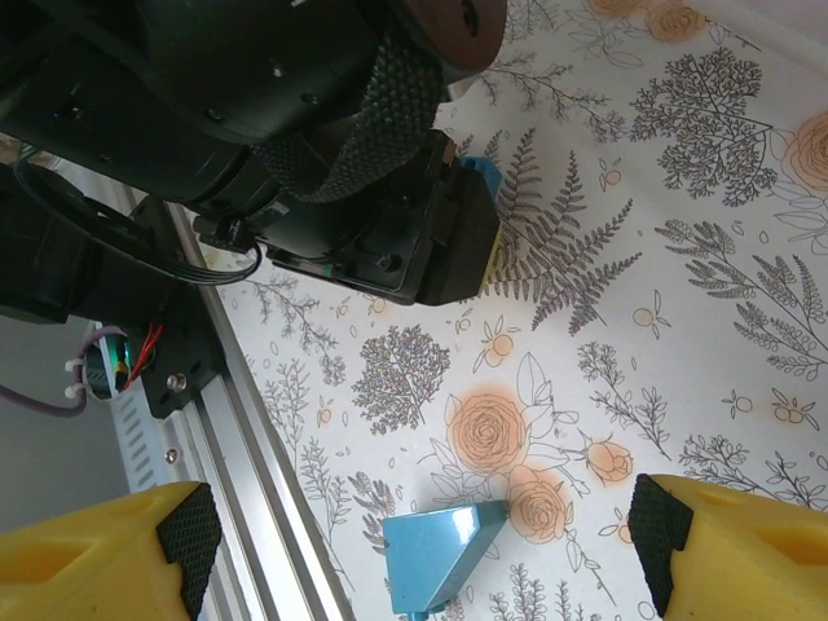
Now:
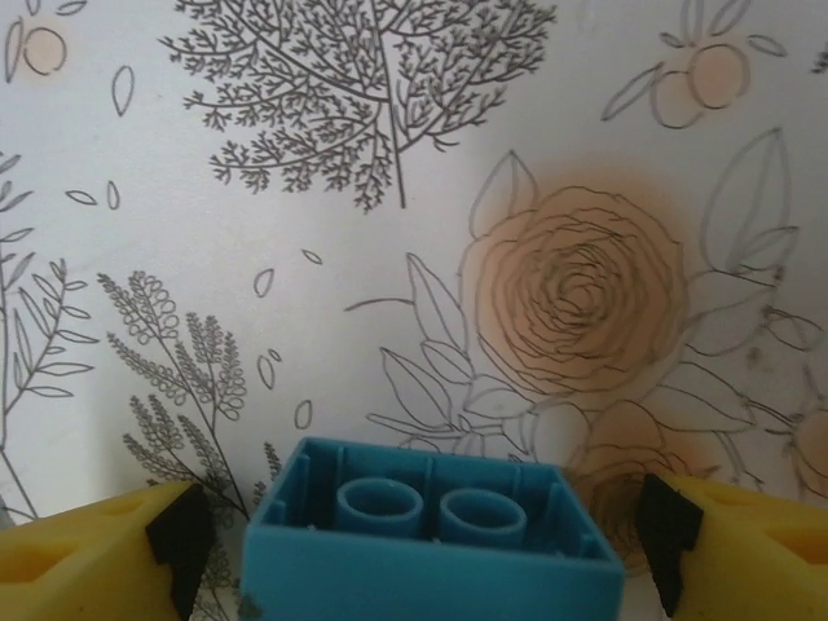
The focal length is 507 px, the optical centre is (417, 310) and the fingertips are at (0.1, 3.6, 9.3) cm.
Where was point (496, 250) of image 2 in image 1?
[455, 427]
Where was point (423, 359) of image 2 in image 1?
[445, 473]
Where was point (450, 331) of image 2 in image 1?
[450, 460]
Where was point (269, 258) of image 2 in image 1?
[391, 454]
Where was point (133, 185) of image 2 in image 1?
[352, 445]
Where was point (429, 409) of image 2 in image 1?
[451, 491]
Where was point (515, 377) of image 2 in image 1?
[475, 469]
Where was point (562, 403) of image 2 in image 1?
[495, 473]
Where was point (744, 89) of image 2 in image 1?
[512, 345]
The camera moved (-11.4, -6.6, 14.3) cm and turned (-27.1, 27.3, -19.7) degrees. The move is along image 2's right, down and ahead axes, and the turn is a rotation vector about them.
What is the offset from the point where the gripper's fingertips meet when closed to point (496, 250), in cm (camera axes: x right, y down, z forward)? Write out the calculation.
Same point in image 1: (455, 427)
Lens distortion: small
Corrected for the turn = (455, 427) rotated by (27.1, -27.3, 19.7) degrees = (199, 142)
Disparity in x = 199 − 496 = -297 px
Pixels from centre = 199 − 417 = -218 px
Depth = (focal length × move right − pixels from centre × move ahead) ÷ disparity = (507 × (-11.4) − (-218) × 14.3) ÷ (-297) = (-5779.8 − (-3117.4)) ÷ (-297) = -2662.4 ÷ (-297) = 9.0 cm
Right of the camera = (x − centre x) × depth ÷ focal length = (496 − 417) × 9.0 ÷ 507 = 1.4 cm
Down from the camera = (y − centre y) × depth ÷ focal length = (250 − 310) × 9.0 ÷ 507 = -1.1 cm
Offset = (right, down, depth) − fingertips = (1.4, -1.1, 9.0) − (0.1, 3.6, 9.3) = (1.3, -4.7, -0.3) cm
Between the fingers? no
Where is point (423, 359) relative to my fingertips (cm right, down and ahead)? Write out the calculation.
Same point in image 1: (445, 473)
Lens distortion: small
Corrected for the turn = (445, 473) rotated by (27.1, -27.3, 19.7) degrees = (174, 186)
Disparity in x = 174 − 423 = -249 px
Pixels from centre = 174 − 417 = -243 px
Depth = (focal length × move right − pixels from centre × move ahead) ÷ disparity = (507 × (-11.4) − (-243) × 14.3) ÷ (-249) = (-5779.8 − (-3474.9)) ÷ (-249) = -2304.9 ÷ (-249) = 9.3 cm
Right of the camera = (x − centre x) × depth ÷ focal length = (423 − 417) × 9.3 ÷ 507 = 0.1 cm
Down from the camera = (y − centre y) × depth ÷ focal length = (359 − 310) × 9.3 ÷ 507 = 0.9 cm
Offset = (right, down, depth) − fingertips = (0.1, 0.9, 9.3) − (0.1, 3.6, 9.3) = (0.0, -2.7, 0.0) cm
Between the fingers? no
